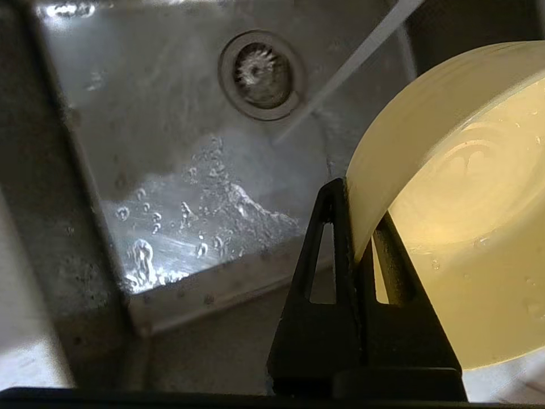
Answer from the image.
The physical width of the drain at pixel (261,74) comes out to 11.2 cm.
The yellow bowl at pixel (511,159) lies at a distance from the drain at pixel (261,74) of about 40.0 cm.
